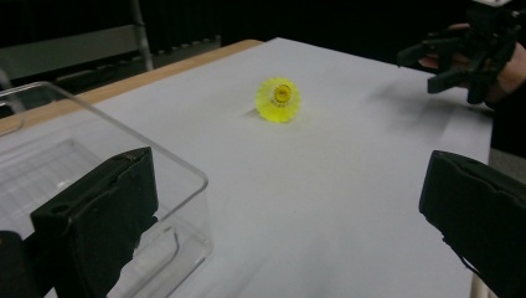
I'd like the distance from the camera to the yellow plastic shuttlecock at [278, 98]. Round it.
Its depth is about 38 cm.
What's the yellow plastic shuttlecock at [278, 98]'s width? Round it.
Somewhere near 6 cm.
